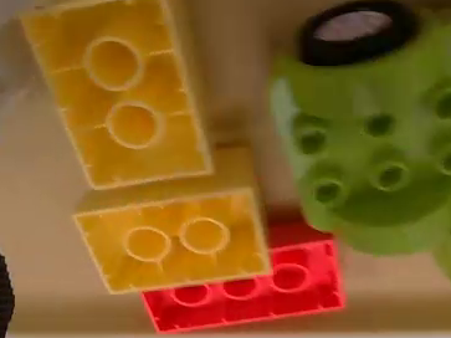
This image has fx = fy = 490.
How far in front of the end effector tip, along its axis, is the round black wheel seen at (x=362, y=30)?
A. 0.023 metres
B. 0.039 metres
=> B
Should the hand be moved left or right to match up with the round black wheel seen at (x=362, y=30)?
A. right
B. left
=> A
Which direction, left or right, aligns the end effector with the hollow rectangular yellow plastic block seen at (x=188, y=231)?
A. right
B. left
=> B
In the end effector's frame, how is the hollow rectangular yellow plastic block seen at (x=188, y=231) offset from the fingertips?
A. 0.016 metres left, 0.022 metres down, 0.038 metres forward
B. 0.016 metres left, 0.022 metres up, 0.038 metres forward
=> A
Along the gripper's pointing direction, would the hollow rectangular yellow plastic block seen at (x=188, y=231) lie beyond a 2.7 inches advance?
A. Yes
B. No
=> B
